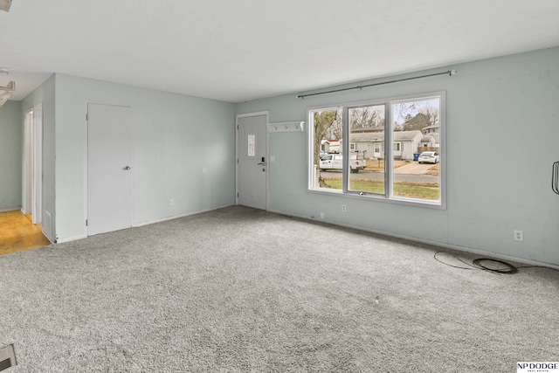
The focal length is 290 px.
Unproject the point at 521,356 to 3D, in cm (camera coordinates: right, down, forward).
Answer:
(153, 107, 183)

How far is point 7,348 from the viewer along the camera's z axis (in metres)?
1.93

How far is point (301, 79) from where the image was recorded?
4.53m

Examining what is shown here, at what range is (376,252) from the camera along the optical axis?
3.73 m

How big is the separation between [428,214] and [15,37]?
16.8 ft

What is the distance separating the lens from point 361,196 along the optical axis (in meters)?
4.77

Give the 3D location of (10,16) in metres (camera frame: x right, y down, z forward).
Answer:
(-2.18, -1.38, 2.37)

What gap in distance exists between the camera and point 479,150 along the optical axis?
3.60 meters

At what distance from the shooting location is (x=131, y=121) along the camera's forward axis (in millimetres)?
4898

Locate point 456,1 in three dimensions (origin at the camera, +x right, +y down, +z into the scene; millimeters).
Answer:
(1321, -1383, 2174)

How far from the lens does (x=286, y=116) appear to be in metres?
5.76

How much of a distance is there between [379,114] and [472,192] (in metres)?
1.72

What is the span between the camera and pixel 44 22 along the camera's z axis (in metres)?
2.48

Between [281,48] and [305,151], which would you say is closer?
[281,48]

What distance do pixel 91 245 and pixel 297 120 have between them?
3.92 metres

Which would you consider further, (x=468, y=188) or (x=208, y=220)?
(x=208, y=220)

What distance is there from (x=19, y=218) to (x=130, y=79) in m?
3.71

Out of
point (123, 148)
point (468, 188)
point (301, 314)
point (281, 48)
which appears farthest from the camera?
point (123, 148)

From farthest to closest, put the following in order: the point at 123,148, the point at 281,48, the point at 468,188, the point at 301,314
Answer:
the point at 123,148 > the point at 468,188 > the point at 281,48 > the point at 301,314

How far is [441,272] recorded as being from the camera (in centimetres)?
314

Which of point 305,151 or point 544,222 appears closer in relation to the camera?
point 544,222

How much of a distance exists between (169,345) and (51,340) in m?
0.84

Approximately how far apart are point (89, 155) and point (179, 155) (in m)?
1.56
